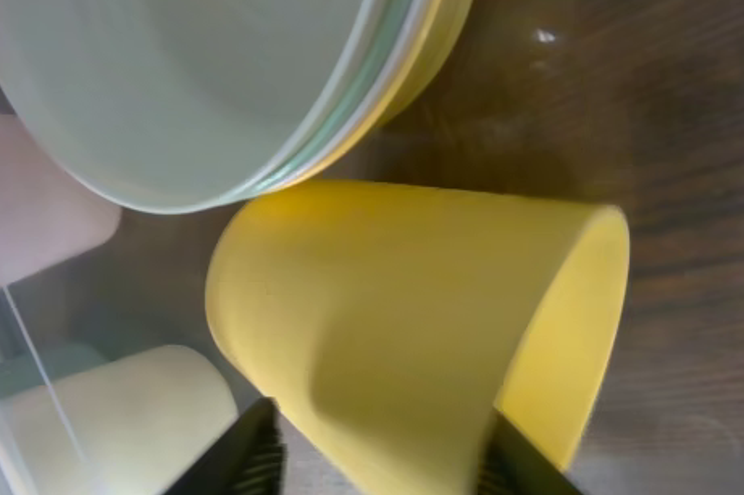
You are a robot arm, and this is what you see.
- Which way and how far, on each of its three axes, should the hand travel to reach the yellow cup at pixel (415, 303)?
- 7 millimeters to the right / 24 millimeters up / 3 millimeters forward.
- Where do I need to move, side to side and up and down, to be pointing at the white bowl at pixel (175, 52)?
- 56 millimeters to the left / 55 millimeters up.
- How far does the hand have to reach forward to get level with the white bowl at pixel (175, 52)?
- 84 millimeters.
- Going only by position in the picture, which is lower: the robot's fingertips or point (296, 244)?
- The robot's fingertips.
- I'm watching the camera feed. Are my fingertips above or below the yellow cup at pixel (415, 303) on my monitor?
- Below.
